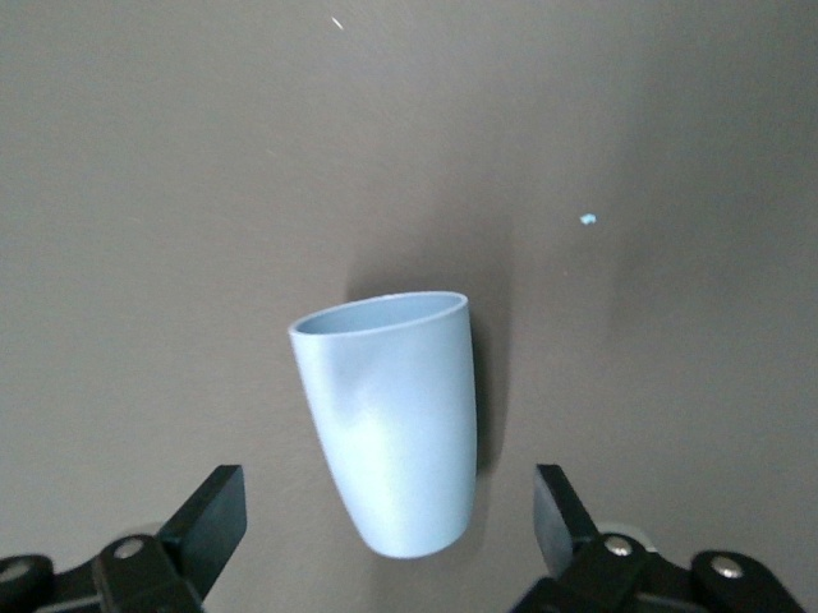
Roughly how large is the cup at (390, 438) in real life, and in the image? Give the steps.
Actual size ≈ 13.3 cm
Edge pixels: (376, 297), (402, 558)
Size in the image = sqrt((402 - 376)^2 + (558 - 297)^2) = 262 px
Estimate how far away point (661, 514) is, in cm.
26.0
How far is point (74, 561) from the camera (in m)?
0.296
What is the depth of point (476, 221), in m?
0.256
